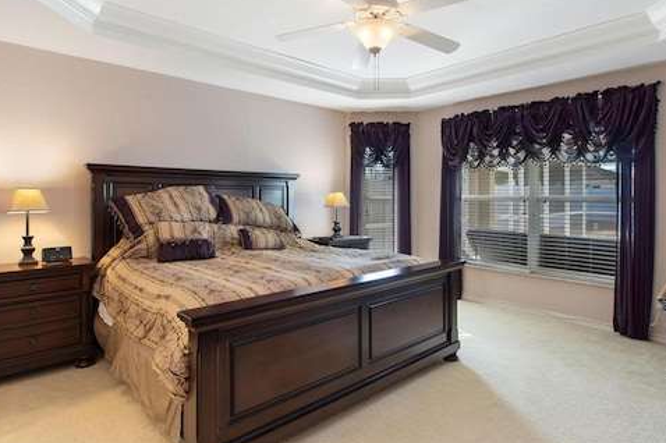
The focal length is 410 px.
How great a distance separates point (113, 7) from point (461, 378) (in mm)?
3745

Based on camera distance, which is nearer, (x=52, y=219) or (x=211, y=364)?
(x=211, y=364)

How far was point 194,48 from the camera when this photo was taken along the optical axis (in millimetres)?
3529

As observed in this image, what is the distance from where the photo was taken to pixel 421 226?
563 cm

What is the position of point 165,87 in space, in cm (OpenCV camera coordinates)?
(-168, -135, 405)

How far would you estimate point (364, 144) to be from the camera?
5539 millimetres

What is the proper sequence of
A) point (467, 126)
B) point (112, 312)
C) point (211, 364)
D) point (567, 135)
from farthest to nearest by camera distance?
point (467, 126) > point (567, 135) > point (112, 312) > point (211, 364)

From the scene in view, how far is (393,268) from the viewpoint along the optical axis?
9.90ft

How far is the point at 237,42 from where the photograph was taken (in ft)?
12.0

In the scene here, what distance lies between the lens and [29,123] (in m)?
3.33

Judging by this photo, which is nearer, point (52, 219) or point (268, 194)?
point (52, 219)

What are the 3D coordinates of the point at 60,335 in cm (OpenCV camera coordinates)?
(-202, 83, 313)

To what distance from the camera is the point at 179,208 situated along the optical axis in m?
3.66

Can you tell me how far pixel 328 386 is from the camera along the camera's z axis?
241 centimetres

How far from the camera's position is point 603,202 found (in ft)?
13.4

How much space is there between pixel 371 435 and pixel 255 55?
3345 mm

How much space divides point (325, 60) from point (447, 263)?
94.1 inches

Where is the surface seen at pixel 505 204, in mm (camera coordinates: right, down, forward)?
(2097, -219, 4905)

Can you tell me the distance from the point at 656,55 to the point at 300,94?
343cm

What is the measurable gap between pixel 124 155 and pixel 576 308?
4.79 m

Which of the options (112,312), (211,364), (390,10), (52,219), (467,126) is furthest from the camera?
(467,126)

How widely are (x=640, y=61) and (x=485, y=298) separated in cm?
297

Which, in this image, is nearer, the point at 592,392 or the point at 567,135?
the point at 592,392
